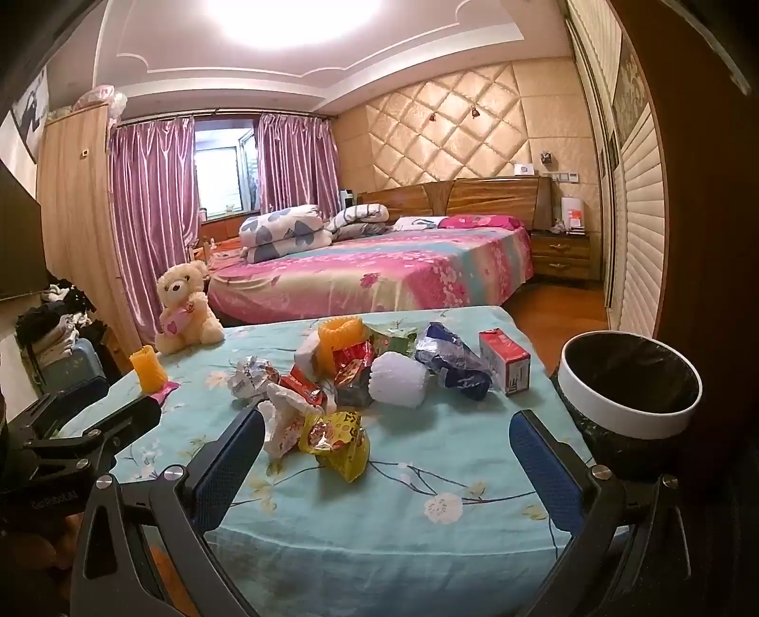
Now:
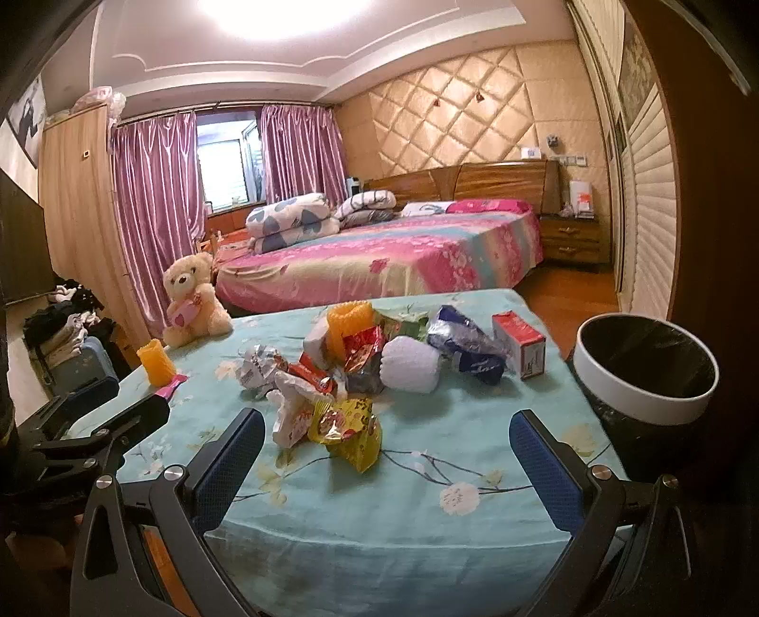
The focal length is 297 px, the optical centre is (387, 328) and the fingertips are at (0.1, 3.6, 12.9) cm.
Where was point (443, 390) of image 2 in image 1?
[429, 405]
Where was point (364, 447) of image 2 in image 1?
[352, 458]
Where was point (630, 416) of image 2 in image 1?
[612, 431]
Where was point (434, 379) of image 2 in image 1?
[420, 394]
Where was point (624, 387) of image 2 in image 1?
[606, 403]
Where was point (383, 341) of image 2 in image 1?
[372, 356]
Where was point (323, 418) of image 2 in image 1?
[313, 430]
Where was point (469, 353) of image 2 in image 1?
[456, 369]
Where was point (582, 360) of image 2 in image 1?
[566, 377]
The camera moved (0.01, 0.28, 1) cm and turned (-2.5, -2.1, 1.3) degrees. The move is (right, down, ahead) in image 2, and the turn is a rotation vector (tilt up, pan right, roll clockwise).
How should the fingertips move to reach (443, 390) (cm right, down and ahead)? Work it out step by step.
Same point in image 1: (429, 405)
Lens distortion: small
Without the rotation = (429, 405) rotated by (2.5, 2.1, -1.3) degrees = (441, 391)
Shift in x = 441 - 443 = -2 px, too small to triangulate
Depth ~ 30.4 cm
Right of the camera ~ 6.0 cm
Down from the camera ~ 6.5 cm
From the fingertips = (right, down, depth) - fingertips = (6.0, 6.5, 30.4) - (0.1, 3.6, 12.9) = (5.9, 2.9, 17.5) cm
Between the fingers? no
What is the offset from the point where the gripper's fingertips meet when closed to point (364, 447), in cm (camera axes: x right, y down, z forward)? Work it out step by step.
Same point in image 1: (352, 458)
Lens distortion: small
Without the rotation = (352, 458) rotated by (2.5, 2.1, -1.3) degrees = (366, 443)
Shift in y = 443 - 447 = -4 px, too small to triangulate
Depth ~ 22.9 cm
Right of the camera ~ -1.9 cm
Down from the camera ~ 9.7 cm
From the fingertips = (right, down, depth) - fingertips = (-1.9, 9.7, 22.9) - (0.1, 3.6, 12.9) = (-2.0, 6.1, 10.0) cm
Between the fingers? no
